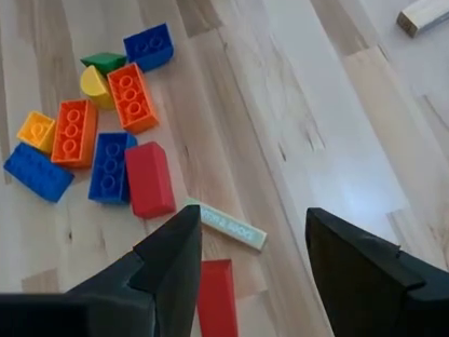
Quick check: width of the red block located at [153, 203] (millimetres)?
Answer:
The red block located at [153, 203] has a width of 35 mm.
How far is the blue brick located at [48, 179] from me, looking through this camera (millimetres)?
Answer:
Along the camera's viewing axis, the blue brick located at [48, 179] is 331 mm out.
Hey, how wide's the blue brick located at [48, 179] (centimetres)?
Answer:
The width of the blue brick located at [48, 179] is 3.2 cm.
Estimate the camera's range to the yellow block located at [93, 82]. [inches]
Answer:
The distance between the lens and the yellow block located at [93, 82] is 13.5 in.
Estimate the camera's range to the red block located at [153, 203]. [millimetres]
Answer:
The red block located at [153, 203] appears at a camera distance of 294 mm.
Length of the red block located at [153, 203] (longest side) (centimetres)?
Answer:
The object referred to as the red block located at [153, 203] is roughly 6.3 cm long.
